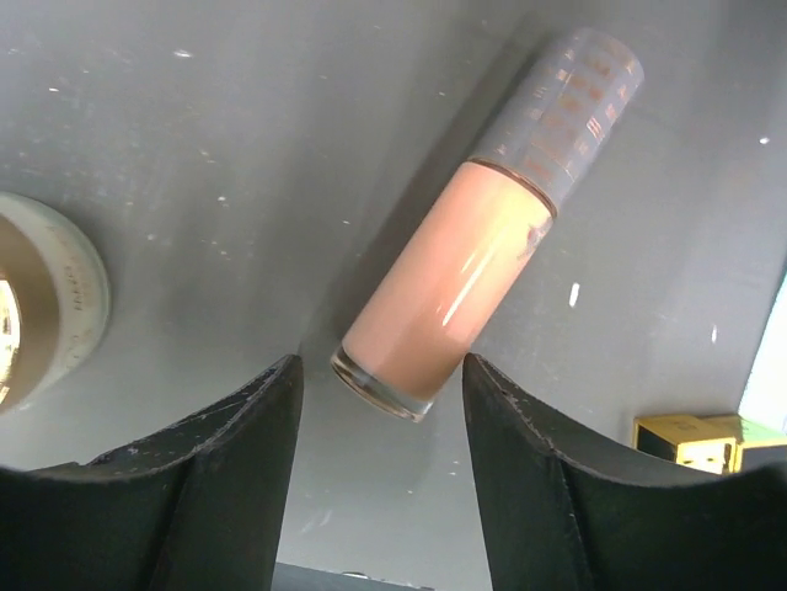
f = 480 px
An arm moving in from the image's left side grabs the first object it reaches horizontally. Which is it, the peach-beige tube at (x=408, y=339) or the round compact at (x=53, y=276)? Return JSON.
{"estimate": "the round compact"}
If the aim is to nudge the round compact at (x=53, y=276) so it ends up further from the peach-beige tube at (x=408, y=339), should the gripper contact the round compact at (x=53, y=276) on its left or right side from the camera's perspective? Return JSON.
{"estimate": "right"}
